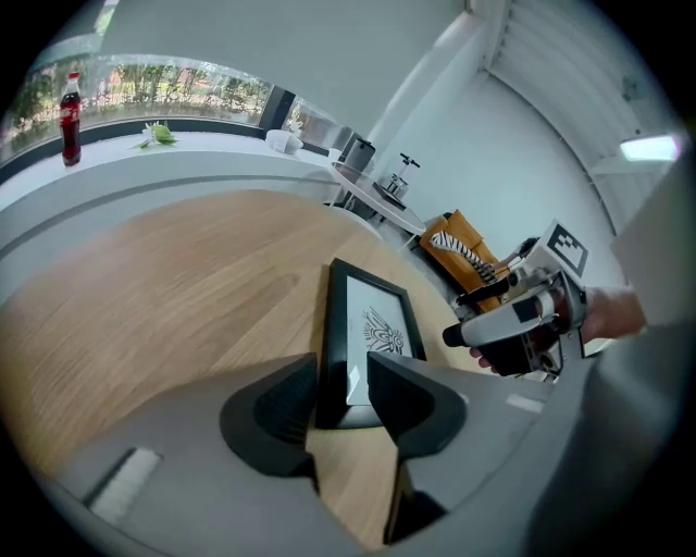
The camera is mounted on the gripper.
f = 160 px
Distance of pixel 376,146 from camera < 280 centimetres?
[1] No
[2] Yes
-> [2]
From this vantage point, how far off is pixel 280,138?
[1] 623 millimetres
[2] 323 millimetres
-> [1]
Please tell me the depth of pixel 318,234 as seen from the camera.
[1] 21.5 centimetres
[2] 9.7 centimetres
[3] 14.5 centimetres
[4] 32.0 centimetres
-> [1]
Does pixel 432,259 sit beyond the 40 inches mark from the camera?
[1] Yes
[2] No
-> [1]
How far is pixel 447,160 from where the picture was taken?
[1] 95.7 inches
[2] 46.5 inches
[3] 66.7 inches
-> [3]
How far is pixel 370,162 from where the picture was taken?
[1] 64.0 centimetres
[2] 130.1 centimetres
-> [2]
